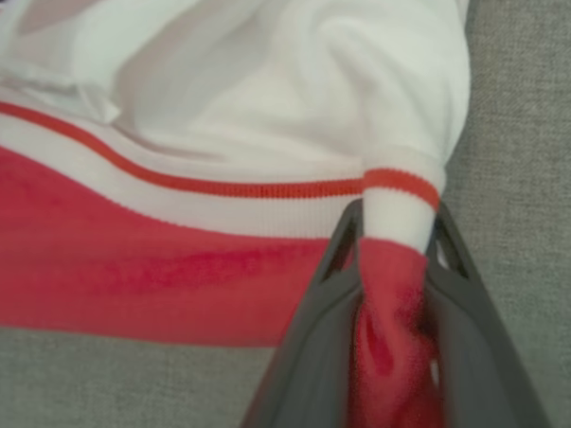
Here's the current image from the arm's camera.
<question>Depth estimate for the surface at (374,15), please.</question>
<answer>10.7 centimetres</answer>
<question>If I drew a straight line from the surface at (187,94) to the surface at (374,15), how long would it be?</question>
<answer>5.7 centimetres</answer>
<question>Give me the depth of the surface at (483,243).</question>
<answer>12.1 centimetres</answer>
